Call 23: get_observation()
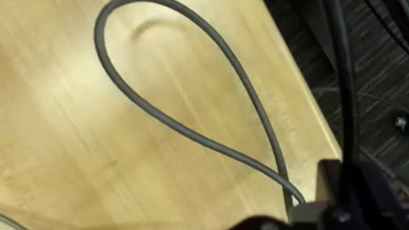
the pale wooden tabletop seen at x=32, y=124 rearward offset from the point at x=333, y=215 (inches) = 10
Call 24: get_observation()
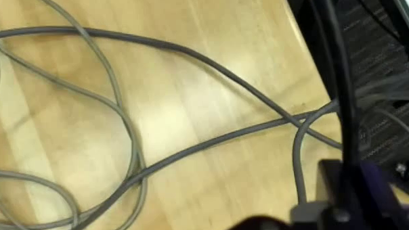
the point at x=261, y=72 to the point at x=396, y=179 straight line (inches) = 43
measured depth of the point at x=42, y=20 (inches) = 19
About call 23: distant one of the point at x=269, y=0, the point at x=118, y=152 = point at x=269, y=0
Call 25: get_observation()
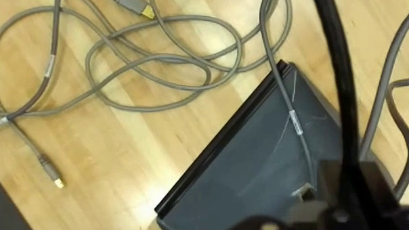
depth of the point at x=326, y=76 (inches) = 20
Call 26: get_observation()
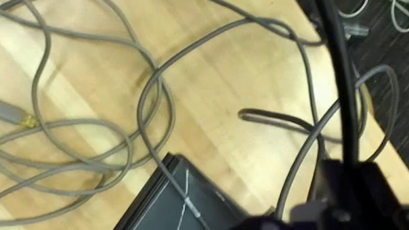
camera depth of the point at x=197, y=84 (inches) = 22
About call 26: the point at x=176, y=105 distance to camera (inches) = 22
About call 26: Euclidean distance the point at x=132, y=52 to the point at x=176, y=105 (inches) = 3
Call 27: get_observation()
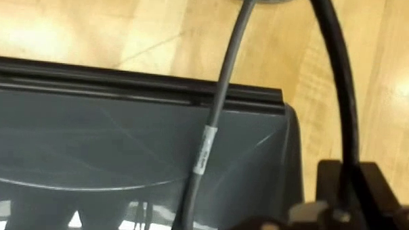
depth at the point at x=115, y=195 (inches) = 10
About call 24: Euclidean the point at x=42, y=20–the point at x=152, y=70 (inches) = 4
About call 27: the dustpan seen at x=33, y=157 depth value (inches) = 10
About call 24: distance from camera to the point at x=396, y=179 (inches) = 56
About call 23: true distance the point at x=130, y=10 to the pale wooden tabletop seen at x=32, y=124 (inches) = 4
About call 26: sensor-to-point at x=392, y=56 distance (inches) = 68
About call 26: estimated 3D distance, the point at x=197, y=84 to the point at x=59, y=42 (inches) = 6
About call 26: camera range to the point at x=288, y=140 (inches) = 23
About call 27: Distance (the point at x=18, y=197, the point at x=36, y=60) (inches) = 3
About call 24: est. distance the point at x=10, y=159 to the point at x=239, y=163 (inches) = 8
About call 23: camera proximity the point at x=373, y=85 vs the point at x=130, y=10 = point at x=130, y=10
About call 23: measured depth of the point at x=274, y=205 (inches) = 16
